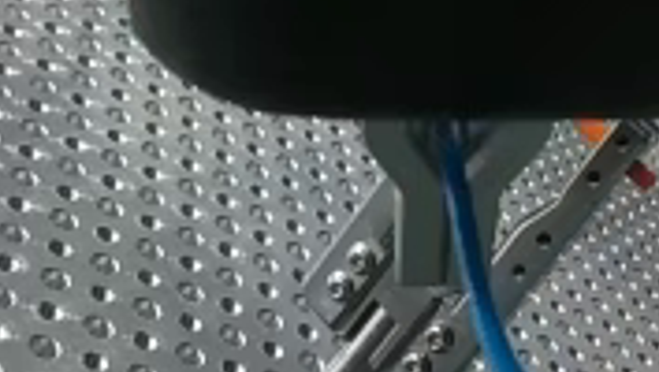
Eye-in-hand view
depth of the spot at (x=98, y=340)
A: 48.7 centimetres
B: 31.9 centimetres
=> B
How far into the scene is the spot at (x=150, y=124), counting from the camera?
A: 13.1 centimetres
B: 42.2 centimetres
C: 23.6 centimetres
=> B
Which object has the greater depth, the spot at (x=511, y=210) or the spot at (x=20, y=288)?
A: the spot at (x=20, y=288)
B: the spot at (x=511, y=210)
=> B
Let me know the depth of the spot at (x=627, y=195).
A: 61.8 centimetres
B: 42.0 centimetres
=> A
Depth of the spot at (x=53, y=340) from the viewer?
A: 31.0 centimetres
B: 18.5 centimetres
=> A
